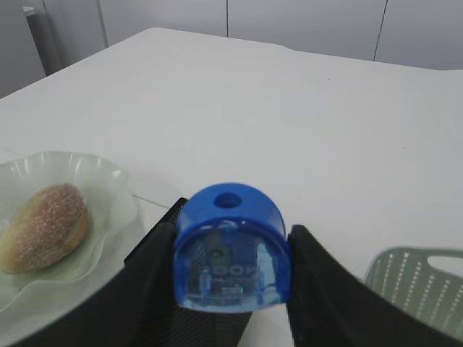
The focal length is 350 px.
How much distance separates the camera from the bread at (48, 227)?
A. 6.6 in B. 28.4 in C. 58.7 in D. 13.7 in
D
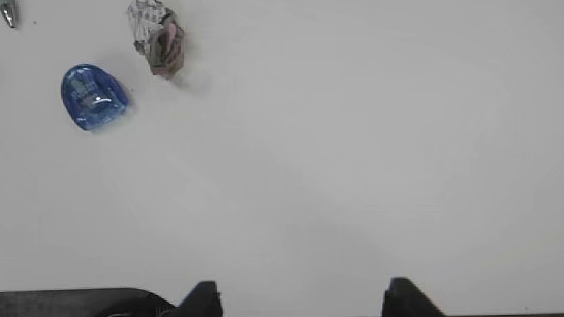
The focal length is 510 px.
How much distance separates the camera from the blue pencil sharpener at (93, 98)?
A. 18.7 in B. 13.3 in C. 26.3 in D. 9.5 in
B
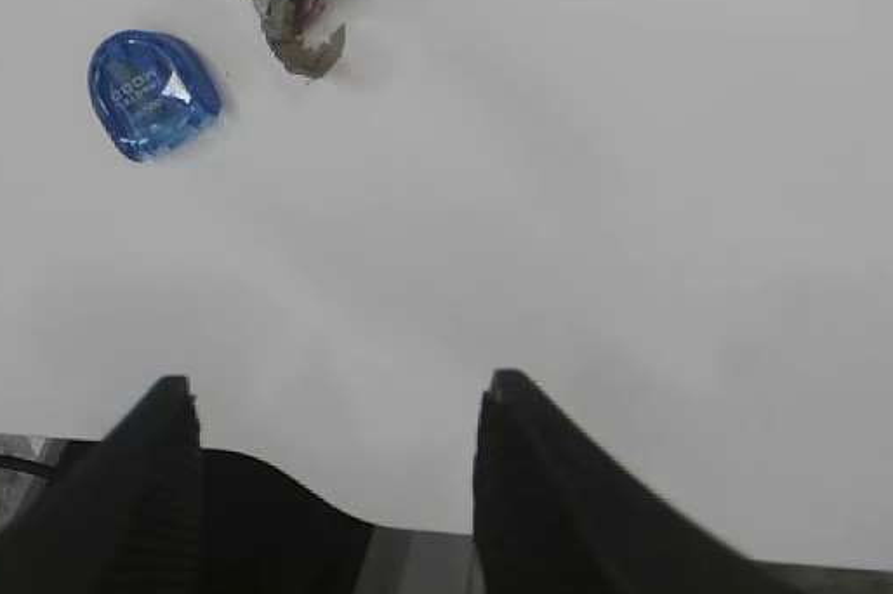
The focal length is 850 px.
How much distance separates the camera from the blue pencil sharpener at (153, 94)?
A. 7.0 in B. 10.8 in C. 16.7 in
B
